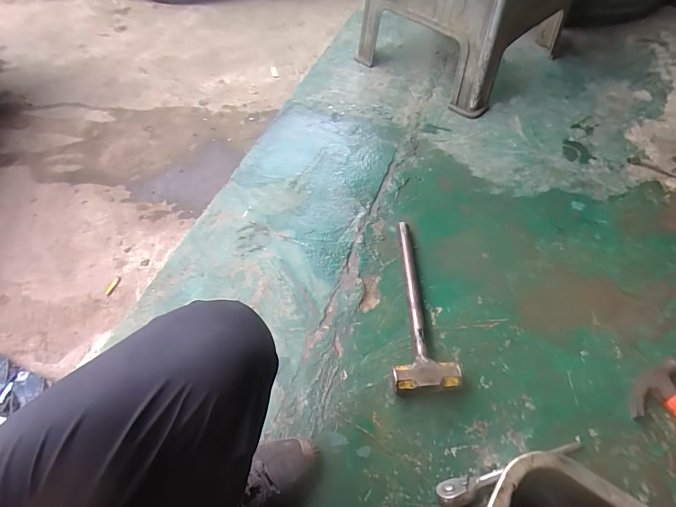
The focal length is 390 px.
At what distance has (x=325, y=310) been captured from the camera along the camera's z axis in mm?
768

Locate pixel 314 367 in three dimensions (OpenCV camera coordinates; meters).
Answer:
(-0.042, 0.207, 0.708)

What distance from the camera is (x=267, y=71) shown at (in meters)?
1.35

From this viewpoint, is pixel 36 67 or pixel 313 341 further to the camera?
pixel 36 67

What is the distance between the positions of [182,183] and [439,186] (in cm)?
70.1

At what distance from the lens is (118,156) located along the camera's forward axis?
116.2cm

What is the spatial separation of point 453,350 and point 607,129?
0.76 m

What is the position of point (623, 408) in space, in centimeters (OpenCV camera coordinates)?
(46.6, 25.3, 64.3)

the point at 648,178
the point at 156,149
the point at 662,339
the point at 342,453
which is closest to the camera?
the point at 342,453

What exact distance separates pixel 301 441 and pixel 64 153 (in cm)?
113.1

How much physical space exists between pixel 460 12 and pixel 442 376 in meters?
0.88

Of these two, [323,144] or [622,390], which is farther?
[323,144]

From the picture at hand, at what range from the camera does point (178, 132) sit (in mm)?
1184

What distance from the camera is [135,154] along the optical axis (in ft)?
3.79

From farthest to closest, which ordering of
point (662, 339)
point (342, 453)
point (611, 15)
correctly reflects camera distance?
point (611, 15) → point (662, 339) → point (342, 453)

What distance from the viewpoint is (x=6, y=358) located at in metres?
0.84

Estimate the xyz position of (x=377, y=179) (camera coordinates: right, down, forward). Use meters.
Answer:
(0.095, -0.177, 0.944)

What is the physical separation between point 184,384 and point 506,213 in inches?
31.25

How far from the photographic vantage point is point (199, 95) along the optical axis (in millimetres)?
1285

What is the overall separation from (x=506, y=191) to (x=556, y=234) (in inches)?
6.00

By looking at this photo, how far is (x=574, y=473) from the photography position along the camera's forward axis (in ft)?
1.67

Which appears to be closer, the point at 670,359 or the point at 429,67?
the point at 670,359

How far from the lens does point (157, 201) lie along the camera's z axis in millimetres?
1075
